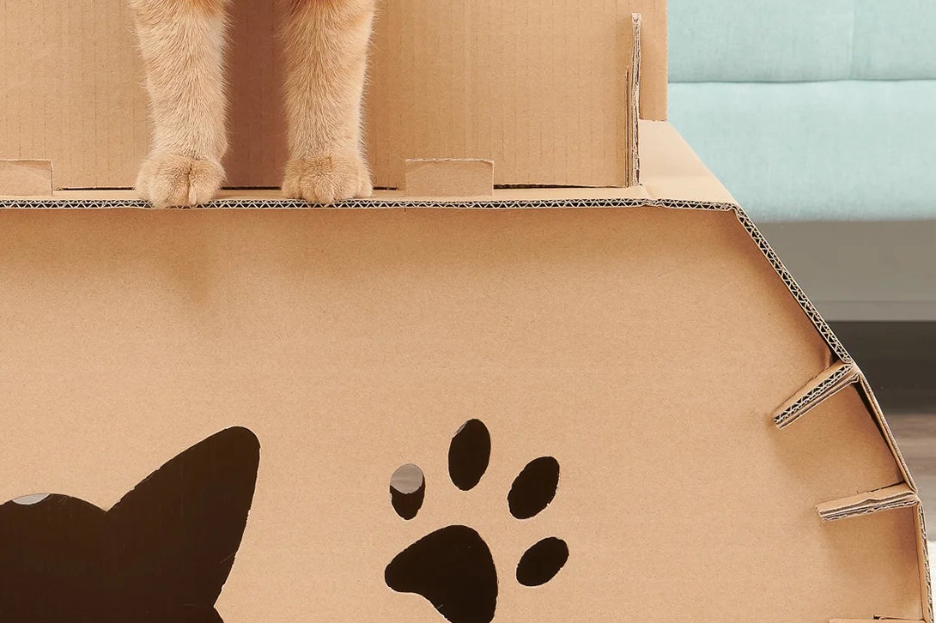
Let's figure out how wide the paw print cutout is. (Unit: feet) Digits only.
0.3
